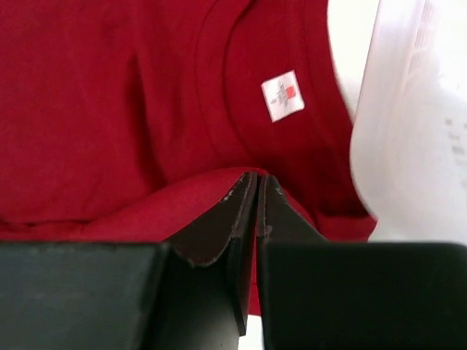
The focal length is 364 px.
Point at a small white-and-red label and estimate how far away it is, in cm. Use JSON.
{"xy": [283, 95], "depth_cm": 23.9}
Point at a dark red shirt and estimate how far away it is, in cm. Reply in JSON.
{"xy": [98, 55], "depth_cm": 26.0}
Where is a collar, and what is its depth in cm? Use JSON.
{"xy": [311, 18], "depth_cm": 22.2}
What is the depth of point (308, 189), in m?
0.256
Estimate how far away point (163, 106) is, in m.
0.261
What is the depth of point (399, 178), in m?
0.153
